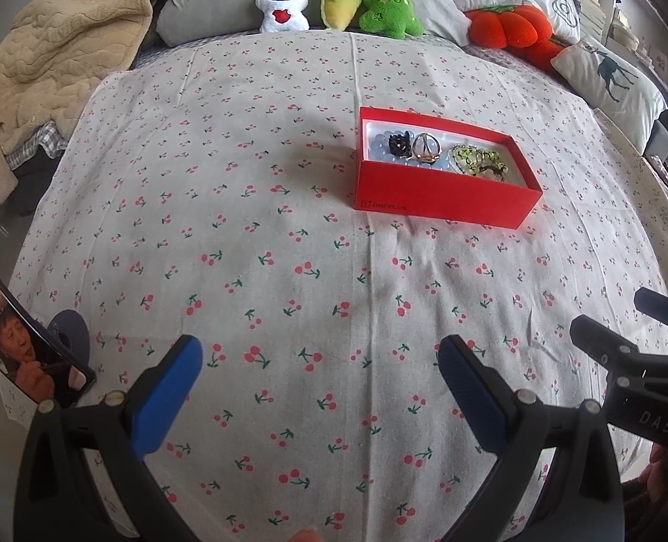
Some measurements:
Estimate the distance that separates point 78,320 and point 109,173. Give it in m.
~0.207 metres
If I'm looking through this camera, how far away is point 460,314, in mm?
The depth is 204 millimetres.
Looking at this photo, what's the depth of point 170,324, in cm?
I'd estimate 18.6 centimetres.
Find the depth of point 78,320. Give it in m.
I'd say 0.185 metres.
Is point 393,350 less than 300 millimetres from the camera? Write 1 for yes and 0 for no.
1
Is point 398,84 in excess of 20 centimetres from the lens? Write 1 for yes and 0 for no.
1
